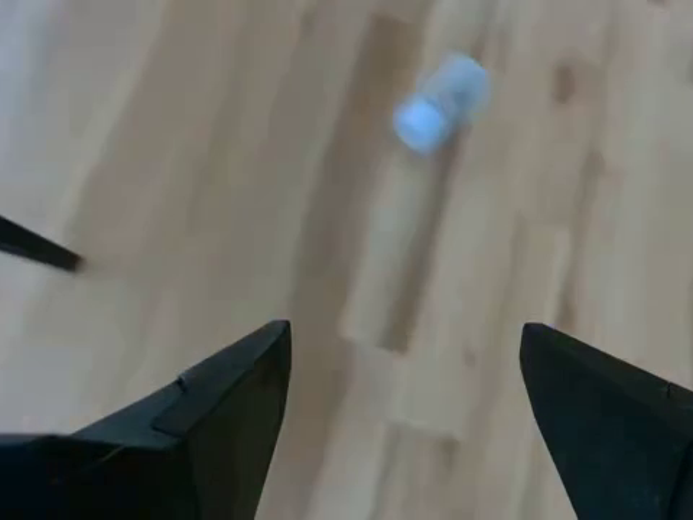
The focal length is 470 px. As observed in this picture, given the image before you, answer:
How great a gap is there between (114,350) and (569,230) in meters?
0.299

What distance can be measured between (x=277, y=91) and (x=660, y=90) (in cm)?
28.8

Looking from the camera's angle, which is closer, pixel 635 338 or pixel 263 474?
pixel 263 474

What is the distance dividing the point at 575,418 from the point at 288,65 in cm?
30.3

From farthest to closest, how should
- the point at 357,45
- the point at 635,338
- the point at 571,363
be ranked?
1. the point at 357,45
2. the point at 635,338
3. the point at 571,363

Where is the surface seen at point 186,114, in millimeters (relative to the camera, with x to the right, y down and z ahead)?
(-104, -95, 312)

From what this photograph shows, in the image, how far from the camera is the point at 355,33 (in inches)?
13.15

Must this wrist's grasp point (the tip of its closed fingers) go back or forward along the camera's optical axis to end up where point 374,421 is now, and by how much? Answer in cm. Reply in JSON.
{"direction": "forward", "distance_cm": 17.0}

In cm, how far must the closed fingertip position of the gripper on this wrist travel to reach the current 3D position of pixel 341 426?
18.7

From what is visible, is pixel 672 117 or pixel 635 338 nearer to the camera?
pixel 635 338

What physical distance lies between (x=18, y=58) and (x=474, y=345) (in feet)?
1.133

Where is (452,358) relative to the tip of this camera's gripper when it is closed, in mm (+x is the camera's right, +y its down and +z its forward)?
(50, 42, 181)

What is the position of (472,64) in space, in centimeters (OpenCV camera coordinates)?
(8.2, -12.7, 30.0)

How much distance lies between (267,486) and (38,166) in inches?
9.36

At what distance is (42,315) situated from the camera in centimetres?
27.9

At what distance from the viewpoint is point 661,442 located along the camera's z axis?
0.200 feet

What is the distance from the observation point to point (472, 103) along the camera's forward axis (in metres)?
0.312

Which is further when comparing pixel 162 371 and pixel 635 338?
pixel 635 338

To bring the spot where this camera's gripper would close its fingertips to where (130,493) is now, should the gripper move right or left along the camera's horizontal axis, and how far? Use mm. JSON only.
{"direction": "left", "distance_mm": 37}

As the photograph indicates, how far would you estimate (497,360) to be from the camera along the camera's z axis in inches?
11.46

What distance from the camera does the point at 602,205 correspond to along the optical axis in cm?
31.9

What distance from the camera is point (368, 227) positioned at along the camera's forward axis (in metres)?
0.304

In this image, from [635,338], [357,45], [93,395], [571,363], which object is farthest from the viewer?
[357,45]

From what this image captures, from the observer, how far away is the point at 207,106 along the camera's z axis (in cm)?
31.4

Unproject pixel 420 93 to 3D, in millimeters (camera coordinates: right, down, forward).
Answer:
(53, -117, 327)

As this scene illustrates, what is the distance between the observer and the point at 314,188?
1.007ft

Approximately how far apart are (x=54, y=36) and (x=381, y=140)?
0.740ft
